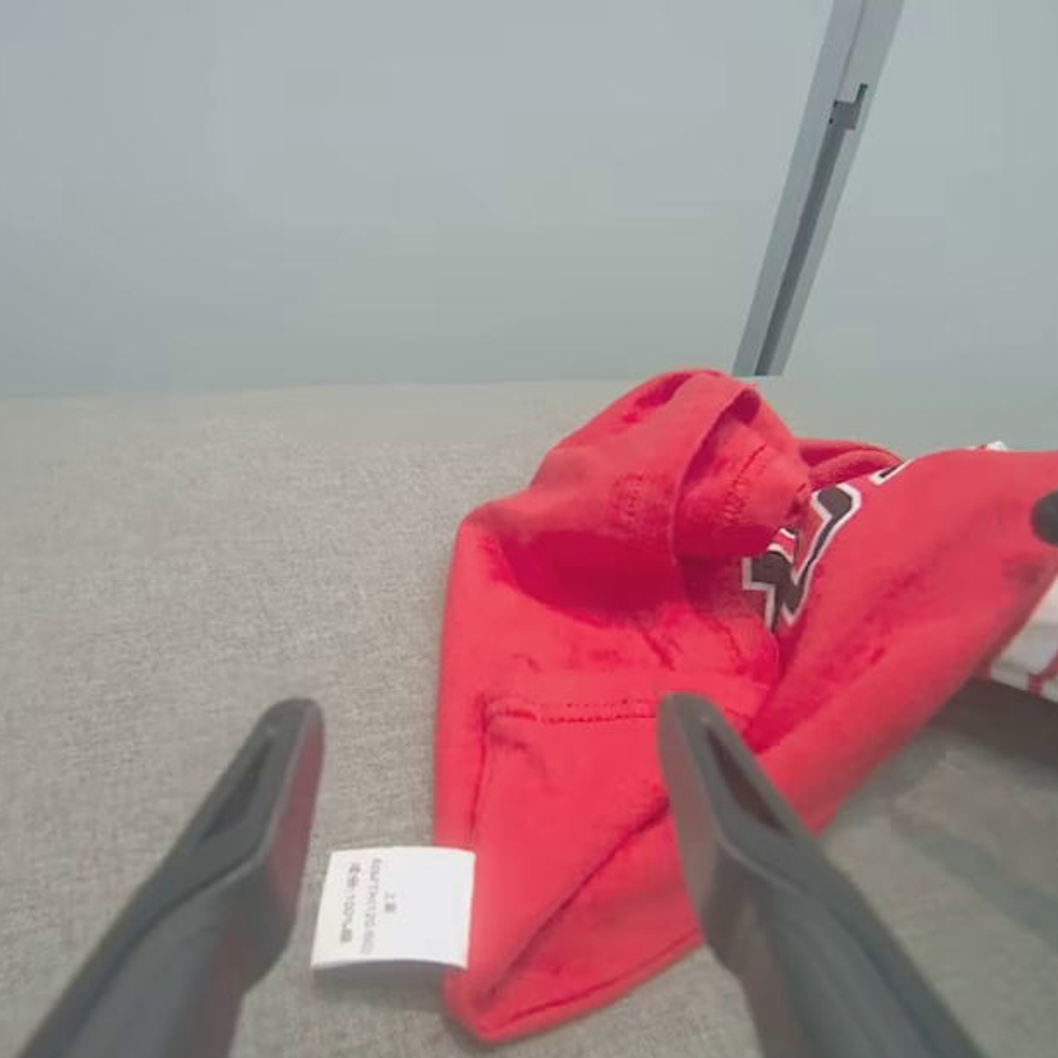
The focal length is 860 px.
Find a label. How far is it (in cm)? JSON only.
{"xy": [390, 906], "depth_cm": 17.3}
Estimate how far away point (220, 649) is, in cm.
23.9
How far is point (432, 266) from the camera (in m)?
0.68
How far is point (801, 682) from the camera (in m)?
0.21
